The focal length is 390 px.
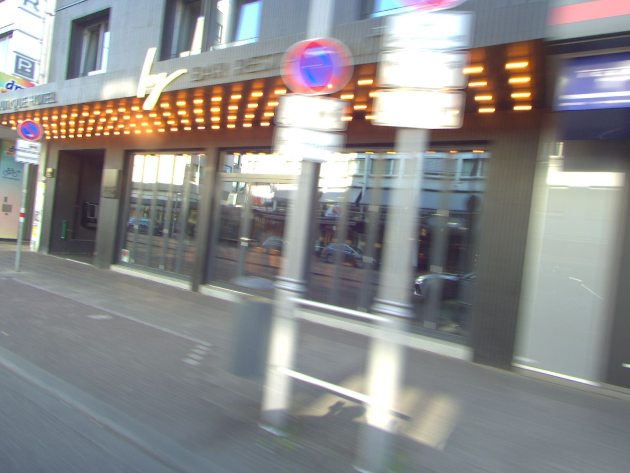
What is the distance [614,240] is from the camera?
4682 millimetres

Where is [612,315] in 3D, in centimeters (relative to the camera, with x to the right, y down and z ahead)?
(358, 93, 466)

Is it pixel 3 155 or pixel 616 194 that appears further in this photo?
pixel 3 155

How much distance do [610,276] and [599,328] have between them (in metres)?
0.62

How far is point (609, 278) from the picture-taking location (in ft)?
15.4

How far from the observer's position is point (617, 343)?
461 cm

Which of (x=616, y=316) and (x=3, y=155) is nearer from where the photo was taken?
(x=616, y=316)

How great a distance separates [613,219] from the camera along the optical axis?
4.72 metres

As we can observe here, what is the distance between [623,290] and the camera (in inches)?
183

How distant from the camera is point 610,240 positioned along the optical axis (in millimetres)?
4723

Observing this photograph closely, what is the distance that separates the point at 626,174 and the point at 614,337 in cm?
189

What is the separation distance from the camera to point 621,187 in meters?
4.70

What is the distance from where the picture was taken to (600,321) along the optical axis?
4700 millimetres

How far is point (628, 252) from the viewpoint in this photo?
15.2ft

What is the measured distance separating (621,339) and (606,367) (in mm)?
364

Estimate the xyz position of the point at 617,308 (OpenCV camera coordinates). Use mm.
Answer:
(3622, 838, 4642)

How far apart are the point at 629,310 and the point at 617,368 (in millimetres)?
675

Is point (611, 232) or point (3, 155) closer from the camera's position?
point (611, 232)

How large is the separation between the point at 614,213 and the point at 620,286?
2.79 ft

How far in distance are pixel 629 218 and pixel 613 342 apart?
1.43 m

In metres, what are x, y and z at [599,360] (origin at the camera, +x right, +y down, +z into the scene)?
(3.44, 1.45, 4.67)
